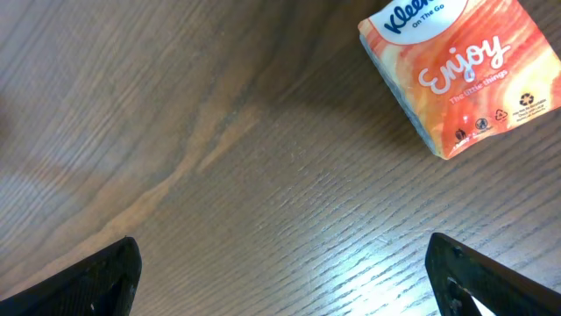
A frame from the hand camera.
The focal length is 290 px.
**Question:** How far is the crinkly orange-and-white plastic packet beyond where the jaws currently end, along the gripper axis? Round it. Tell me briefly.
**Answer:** 2 inches forward.

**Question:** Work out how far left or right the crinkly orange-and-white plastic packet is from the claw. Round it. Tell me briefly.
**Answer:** 3 inches to the right, approximately.

